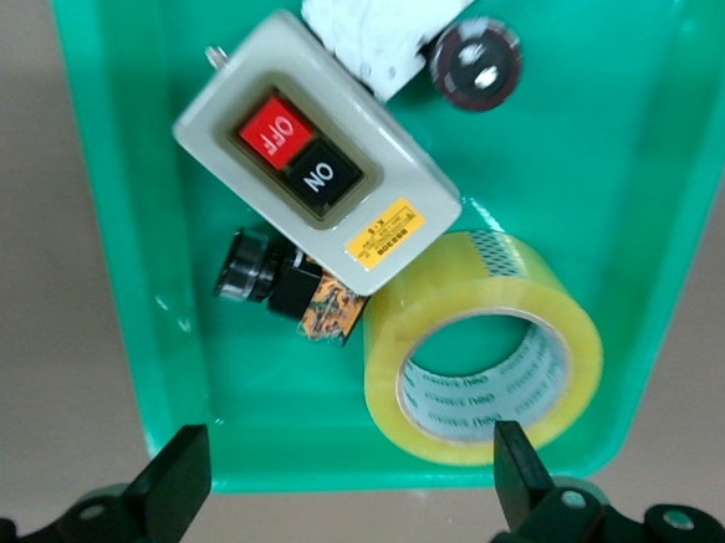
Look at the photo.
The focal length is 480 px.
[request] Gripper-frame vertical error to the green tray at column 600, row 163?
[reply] up: 9.8 cm
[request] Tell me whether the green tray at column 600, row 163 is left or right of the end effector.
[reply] right
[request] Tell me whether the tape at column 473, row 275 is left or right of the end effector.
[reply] right
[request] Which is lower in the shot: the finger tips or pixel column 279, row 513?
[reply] pixel column 279, row 513
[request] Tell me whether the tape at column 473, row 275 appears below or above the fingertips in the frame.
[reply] above
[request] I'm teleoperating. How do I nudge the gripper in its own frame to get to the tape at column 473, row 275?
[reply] right: 4.7 cm / up: 4.8 cm / forward: 4.3 cm
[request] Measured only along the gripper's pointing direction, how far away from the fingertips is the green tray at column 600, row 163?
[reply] 7.3 cm
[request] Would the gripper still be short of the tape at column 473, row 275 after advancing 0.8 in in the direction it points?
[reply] yes
